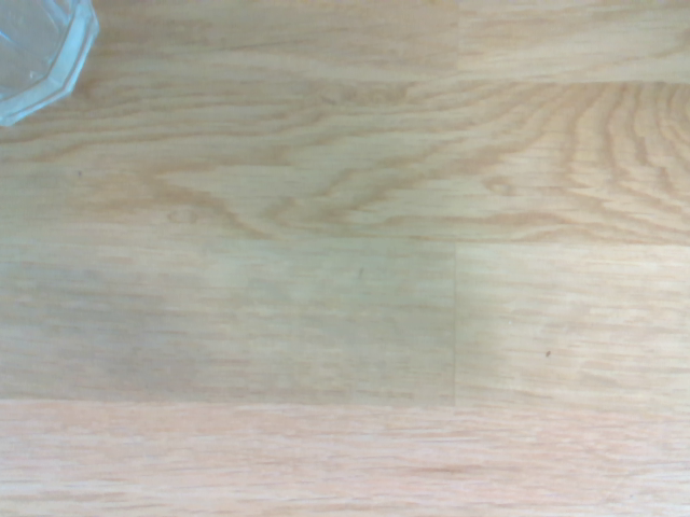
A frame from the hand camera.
### Give me the depth of the point at <483, 278>. In inches, please. Answer in JSON.
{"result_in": 8.0}

### How far is the point at <565, 451> from me, looking through this camera in inches? Answer in JSON.
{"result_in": 7.9}

### From the point at <483, 278>, how far is the point at <311, 113> in inches? Answer in JSON.
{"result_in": 2.9}

### From this vantage point, how far off is the point at <411, 163> in inches? Answer in JSON.
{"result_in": 8.0}

### Camera distance of the point at <390, 140> in inches? Answer in JSON.
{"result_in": 8.1}

